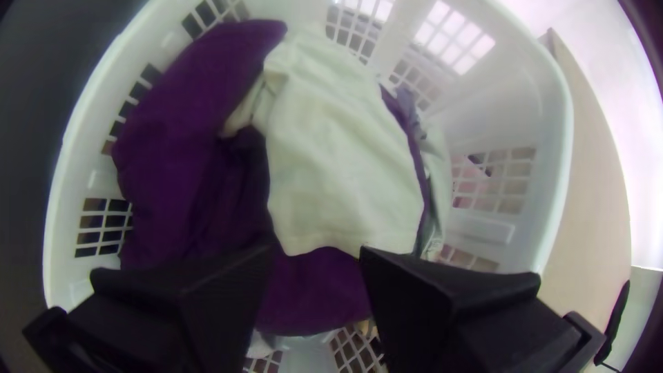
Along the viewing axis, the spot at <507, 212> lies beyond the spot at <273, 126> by 34 mm.
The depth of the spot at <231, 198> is 194 mm.
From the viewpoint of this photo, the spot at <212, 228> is 197 mm away.
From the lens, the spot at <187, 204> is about 188 mm away.
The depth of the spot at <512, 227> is 156 mm.
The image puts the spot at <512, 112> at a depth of 195 mm.
